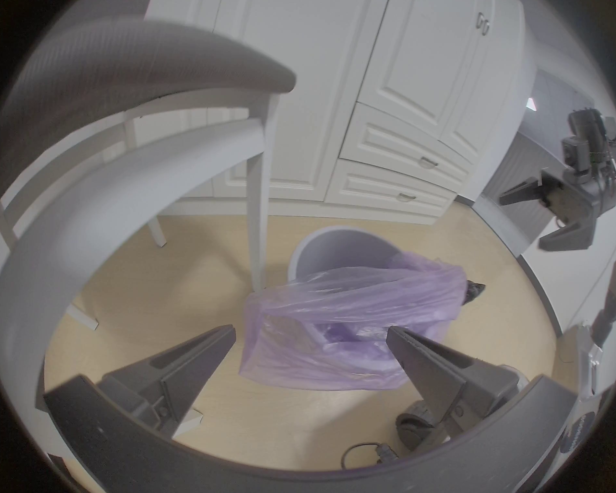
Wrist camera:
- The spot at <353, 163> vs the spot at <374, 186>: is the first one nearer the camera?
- Yes
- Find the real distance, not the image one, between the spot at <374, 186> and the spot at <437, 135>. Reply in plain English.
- Straight-line distance, the spot at <374, 186> to the spot at <437, 135>: 0.340 m.
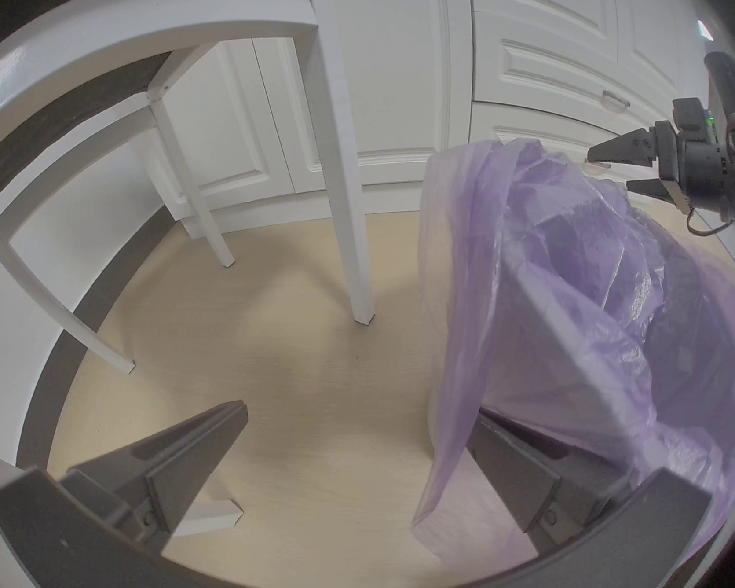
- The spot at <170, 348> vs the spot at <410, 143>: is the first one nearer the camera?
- Yes
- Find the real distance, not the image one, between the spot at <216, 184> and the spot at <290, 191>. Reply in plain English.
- Straight-line distance, the spot at <216, 184> to the spot at <290, 191>: 0.199 m.
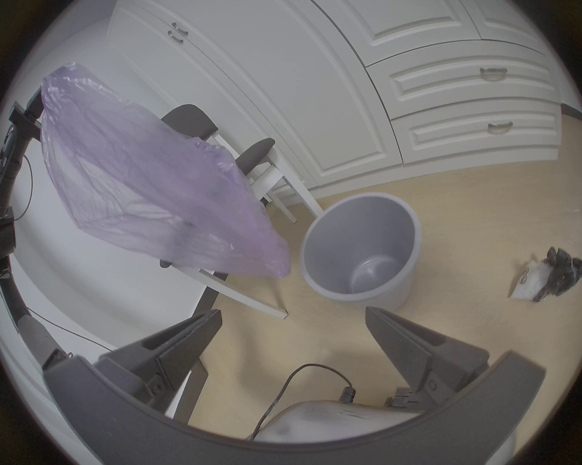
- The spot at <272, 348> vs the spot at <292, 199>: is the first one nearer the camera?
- Yes
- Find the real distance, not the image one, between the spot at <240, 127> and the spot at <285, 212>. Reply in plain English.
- Straight-line distance, the spot at <240, 127> to the spot at <285, 212>: 0.471 m.
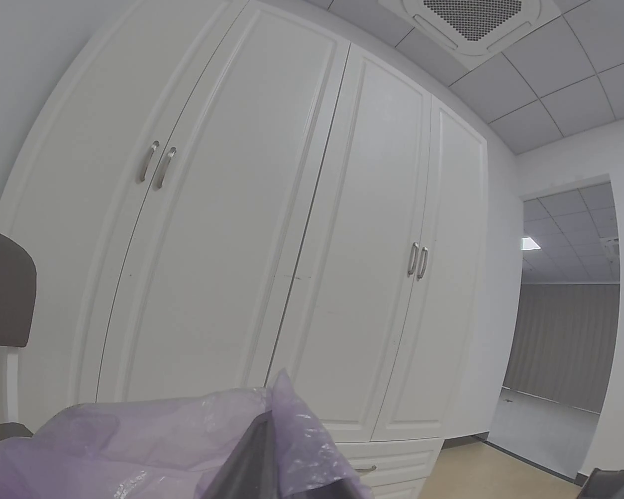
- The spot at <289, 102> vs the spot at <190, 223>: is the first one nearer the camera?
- No
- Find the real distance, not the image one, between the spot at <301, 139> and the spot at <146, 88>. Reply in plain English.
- Straight-line distance, the spot at <301, 139> to the spot at <146, 88>: 0.445 m.
